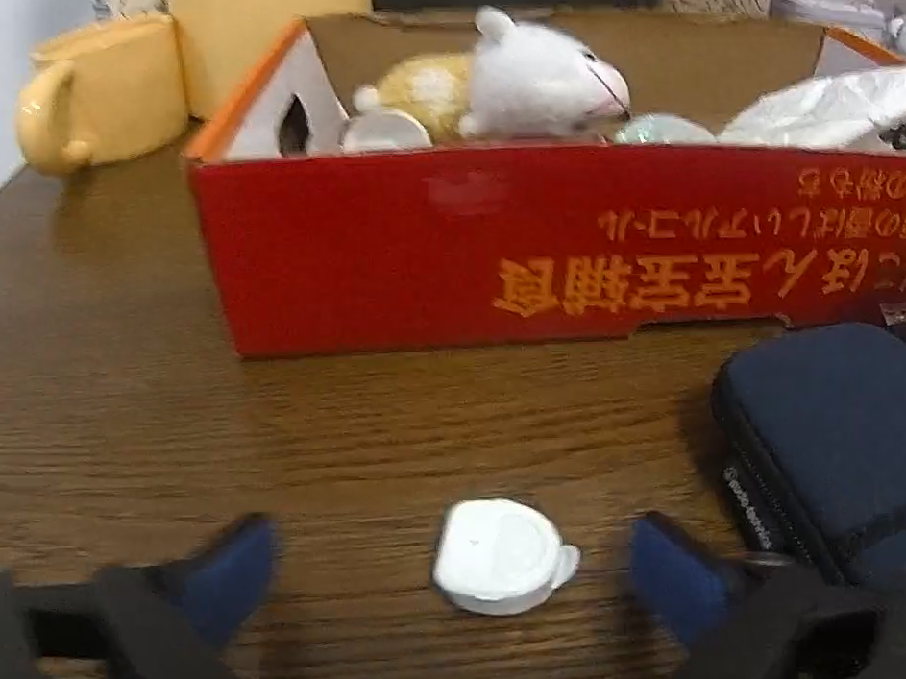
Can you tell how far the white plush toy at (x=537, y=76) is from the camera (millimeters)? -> ~250 millimeters
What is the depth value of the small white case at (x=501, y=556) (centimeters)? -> ~15.3 centimeters
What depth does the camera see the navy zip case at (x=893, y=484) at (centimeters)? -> ~13.2 centimeters
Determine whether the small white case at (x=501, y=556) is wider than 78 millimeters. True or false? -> false
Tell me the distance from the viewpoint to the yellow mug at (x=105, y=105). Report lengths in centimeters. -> ~37.5 centimeters
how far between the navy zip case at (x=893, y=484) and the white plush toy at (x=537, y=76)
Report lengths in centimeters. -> ~18.6 centimeters
